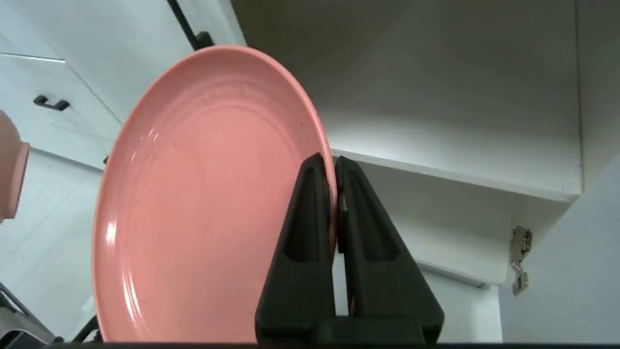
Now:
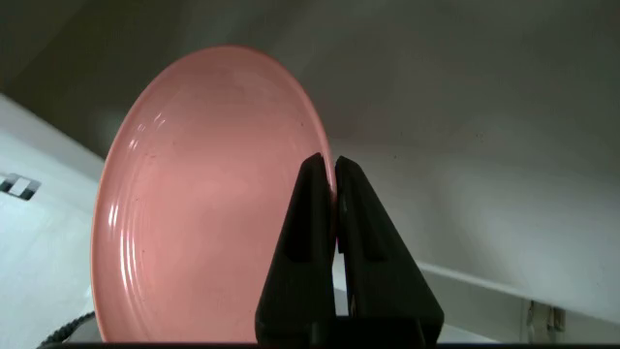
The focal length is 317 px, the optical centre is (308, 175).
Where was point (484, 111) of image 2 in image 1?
[486, 94]
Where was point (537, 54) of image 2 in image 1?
[514, 70]
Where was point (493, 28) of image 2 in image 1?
[492, 56]
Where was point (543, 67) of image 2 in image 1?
[517, 75]
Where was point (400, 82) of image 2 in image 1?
[441, 80]
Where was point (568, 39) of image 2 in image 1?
[530, 63]
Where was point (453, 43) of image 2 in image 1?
[470, 62]
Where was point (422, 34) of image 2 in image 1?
[453, 57]
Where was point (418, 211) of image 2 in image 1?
[452, 137]
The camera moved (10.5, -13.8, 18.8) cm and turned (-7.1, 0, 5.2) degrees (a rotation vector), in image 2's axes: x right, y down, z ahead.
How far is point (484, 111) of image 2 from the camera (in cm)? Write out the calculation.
Match in image 1: (486, 94)
Lens distortion: small
Corrected for the turn = (486, 94) rotated by (7.1, 0, -5.2) degrees = (484, 34)
Disparity in y = 34 − 111 = -77 px
Pixels from centre = 34 − 175 = -141 px
Depth = (focal length × move down − pixels from centre × move ahead) ÷ disparity = (317 × (-13.8) − (-141) × 18.8) ÷ (-77) = (-4374.6 − (-2650.8)) ÷ (-77) = -1723.8 ÷ (-77) = 22.4 cm
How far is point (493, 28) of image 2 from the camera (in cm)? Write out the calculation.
Match in image 1: (492, 56)
Lens distortion: small
Corrected for the turn = (492, 56) rotated by (7.1, 0, -5.2) degrees = (489, -9)
Disparity in y = -9 − 28 = -37 px
Pixels from centre = -9 − 175 = -184 px
Depth = (focal length × move down − pixels from centre × move ahead) ÷ disparity = (317 × (-13.8) − (-184) × 18.8) ÷ (-37) = (-4374.6 − (-3459.2)) ÷ (-37) = -915.4 ÷ (-37) = 24.7 cm
